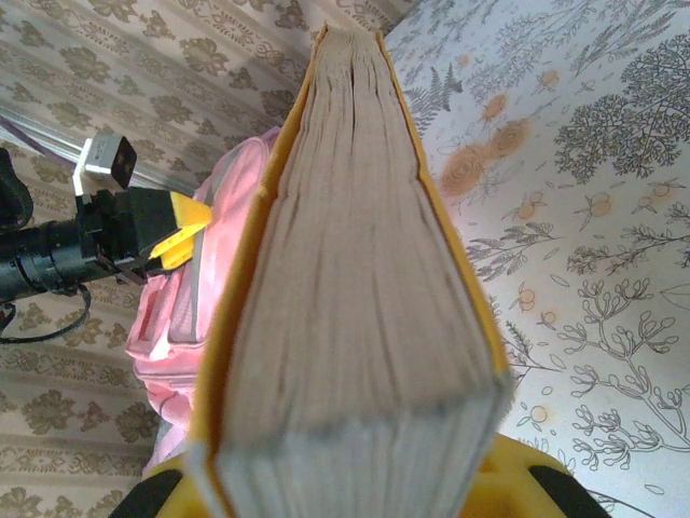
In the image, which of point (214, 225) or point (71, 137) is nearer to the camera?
point (214, 225)

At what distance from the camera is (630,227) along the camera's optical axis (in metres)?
0.228

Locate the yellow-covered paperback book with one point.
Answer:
(356,324)

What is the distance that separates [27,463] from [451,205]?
2.421ft

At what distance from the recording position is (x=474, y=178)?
0.331 metres

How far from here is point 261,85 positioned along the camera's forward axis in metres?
0.671

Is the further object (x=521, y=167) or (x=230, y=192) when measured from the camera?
(x=230, y=192)

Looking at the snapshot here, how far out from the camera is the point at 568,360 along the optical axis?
0.230m

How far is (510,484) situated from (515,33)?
1.257ft

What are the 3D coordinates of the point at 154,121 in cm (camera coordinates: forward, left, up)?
(75.5, 34.9, 24.8)

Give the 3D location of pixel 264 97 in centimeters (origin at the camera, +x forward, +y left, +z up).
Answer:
(69.0, 13.7, 26.5)

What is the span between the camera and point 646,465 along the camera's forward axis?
18.8 centimetres

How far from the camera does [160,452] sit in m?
0.653

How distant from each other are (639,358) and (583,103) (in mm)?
169

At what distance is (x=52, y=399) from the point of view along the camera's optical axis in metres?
0.681

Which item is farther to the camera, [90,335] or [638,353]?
[90,335]

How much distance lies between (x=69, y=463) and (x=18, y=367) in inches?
6.86

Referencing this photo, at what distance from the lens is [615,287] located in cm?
22.3
